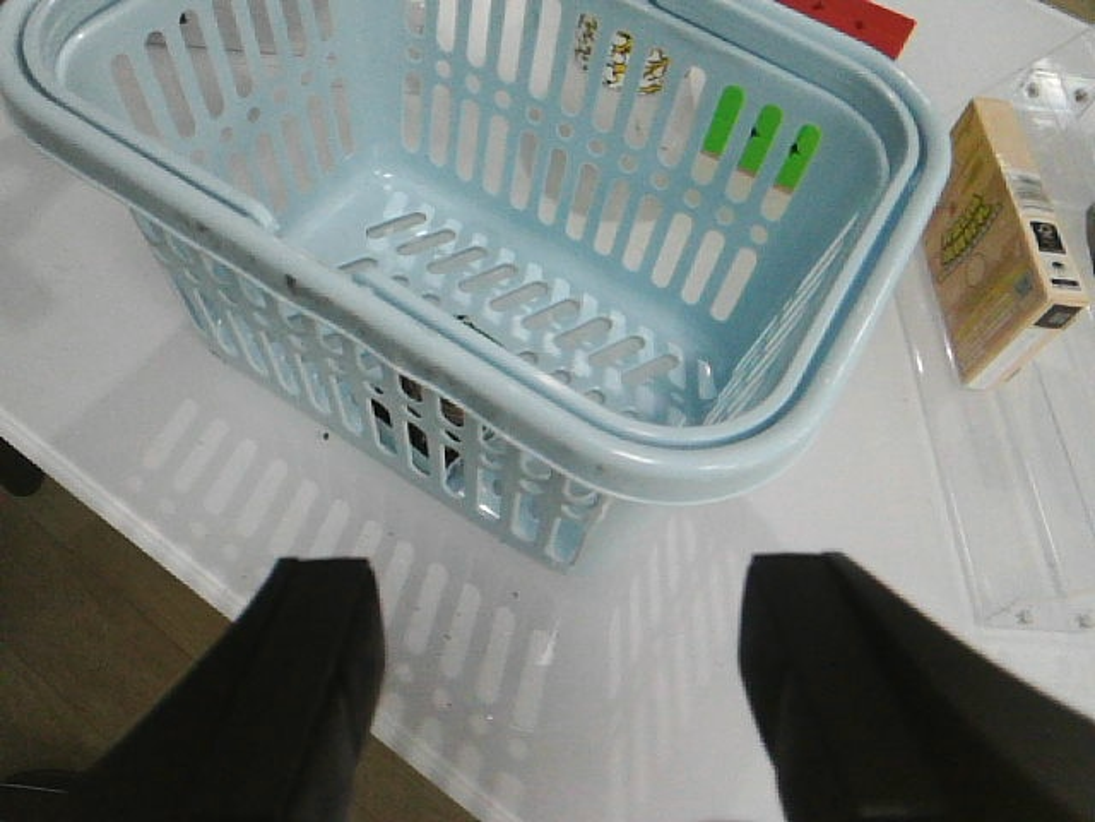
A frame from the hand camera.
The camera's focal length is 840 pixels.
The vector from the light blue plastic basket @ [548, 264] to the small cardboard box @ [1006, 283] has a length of 25 centimeters.
